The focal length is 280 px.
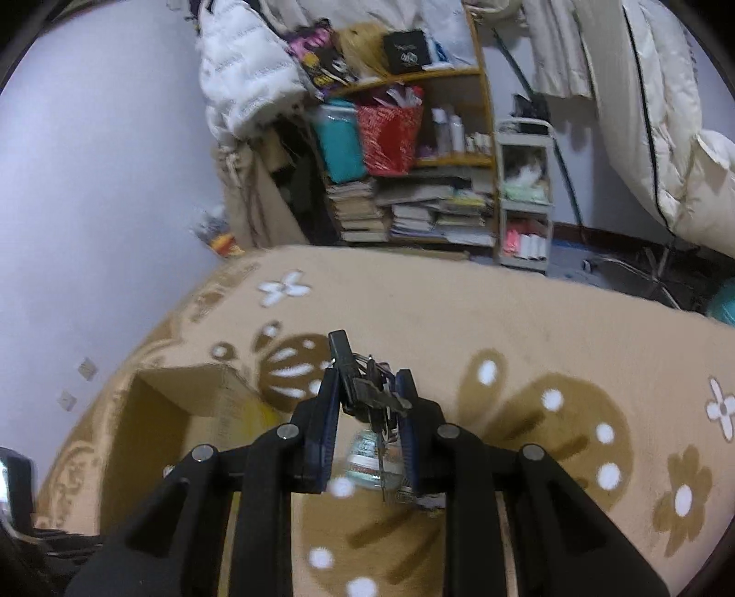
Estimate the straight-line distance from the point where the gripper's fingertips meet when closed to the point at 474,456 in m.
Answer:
0.071

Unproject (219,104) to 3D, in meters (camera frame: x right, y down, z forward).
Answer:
(-0.450, -0.614, 0.621)

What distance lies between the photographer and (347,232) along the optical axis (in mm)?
1178

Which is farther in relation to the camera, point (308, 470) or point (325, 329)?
point (325, 329)

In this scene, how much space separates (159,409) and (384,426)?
289 millimetres

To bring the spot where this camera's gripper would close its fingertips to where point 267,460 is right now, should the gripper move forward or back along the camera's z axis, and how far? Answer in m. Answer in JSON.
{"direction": "back", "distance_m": 0.066}

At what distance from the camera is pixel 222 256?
3.820 ft

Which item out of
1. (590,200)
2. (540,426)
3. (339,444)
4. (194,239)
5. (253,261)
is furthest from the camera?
(194,239)

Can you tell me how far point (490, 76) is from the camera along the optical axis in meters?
0.717

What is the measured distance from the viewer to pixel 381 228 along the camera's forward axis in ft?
3.621

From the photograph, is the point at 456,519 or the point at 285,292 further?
the point at 285,292

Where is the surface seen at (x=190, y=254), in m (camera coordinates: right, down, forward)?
(-0.821, -0.237, 1.129)

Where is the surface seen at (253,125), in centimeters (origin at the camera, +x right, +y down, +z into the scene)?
(-36.5, -58.0, 73.0)

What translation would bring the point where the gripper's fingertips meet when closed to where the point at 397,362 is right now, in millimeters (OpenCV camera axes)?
(33, 26, 173)

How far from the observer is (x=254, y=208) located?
1.083m

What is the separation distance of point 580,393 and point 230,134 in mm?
1174

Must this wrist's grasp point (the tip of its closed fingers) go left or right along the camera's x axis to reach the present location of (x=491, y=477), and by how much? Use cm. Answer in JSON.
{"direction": "right", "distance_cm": 3.0}

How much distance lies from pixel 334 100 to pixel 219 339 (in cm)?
89.2

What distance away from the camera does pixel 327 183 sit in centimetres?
105.0

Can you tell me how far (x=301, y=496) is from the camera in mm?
214

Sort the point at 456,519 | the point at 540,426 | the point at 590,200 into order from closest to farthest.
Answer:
the point at 456,519
the point at 540,426
the point at 590,200

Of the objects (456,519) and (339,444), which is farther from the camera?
(339,444)

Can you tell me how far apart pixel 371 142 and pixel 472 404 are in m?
0.831

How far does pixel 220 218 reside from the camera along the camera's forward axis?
1117mm

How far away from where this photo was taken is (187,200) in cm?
105.6

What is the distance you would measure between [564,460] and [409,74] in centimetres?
97.4

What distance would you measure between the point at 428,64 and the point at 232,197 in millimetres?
910
